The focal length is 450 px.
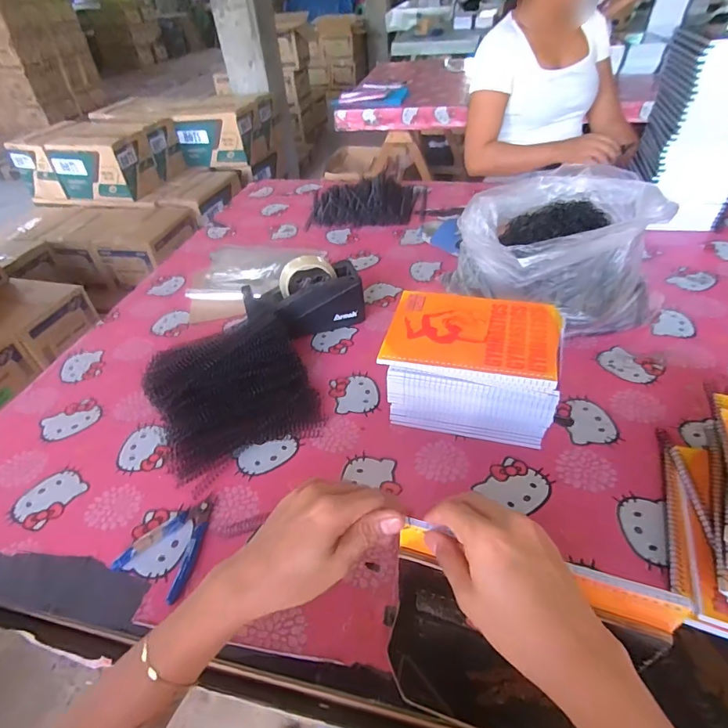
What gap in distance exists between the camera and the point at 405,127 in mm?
2151

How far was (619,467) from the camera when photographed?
55.2cm

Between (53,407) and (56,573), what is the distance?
0.309 metres

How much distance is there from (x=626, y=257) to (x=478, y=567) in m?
0.598

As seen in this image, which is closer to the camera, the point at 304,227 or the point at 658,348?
the point at 658,348

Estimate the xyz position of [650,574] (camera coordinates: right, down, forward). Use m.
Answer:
(0.293, 0.216, 0.458)

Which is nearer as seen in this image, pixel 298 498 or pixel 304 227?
pixel 298 498

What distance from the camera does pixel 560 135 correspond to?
1.234 metres

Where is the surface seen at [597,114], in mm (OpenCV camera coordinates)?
(653, -697, 1250)

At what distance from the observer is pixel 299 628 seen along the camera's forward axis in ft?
1.460

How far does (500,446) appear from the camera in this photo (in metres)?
0.590

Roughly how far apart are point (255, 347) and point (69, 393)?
330 millimetres

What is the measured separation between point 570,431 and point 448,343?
0.717ft

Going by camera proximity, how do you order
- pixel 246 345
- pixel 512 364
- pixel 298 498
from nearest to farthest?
pixel 298 498
pixel 512 364
pixel 246 345

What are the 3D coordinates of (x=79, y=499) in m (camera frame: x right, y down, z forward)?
(-0.368, 0.175, 0.579)

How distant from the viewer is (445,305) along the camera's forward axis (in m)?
0.600

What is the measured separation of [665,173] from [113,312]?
116.5 cm

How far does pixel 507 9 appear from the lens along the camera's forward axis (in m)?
1.159

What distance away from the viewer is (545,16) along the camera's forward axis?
1.077m

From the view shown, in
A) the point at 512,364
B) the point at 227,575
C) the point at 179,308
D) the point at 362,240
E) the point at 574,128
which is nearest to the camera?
the point at 227,575

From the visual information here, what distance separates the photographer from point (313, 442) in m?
0.618

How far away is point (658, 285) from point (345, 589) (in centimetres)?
77.7

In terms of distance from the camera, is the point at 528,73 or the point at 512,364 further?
the point at 528,73
